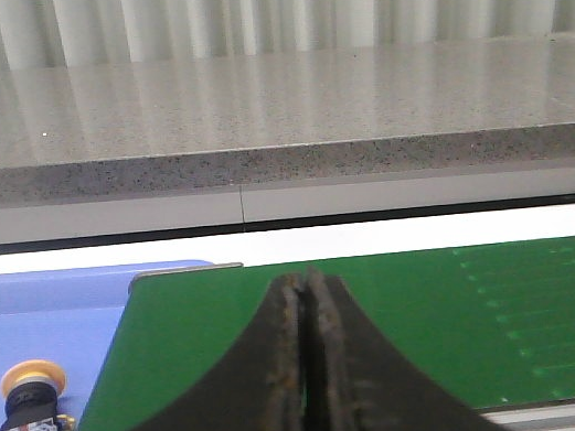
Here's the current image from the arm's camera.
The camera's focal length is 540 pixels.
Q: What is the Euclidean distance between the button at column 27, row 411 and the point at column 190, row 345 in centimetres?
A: Around 10.4 cm, point to point.
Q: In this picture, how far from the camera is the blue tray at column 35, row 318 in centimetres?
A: Looks like 44.7 cm.
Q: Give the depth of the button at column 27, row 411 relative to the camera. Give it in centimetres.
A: Roughly 32.5 cm.
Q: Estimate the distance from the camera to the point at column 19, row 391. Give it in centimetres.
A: Its depth is about 33.7 cm.
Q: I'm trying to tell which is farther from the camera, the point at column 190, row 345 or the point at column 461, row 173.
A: The point at column 461, row 173 is deeper.
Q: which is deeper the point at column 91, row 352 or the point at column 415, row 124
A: the point at column 415, row 124
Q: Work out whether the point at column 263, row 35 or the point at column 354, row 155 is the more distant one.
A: That would be the point at column 263, row 35.
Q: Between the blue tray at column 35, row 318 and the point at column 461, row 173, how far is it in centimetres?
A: Best guess: 41.5 cm.
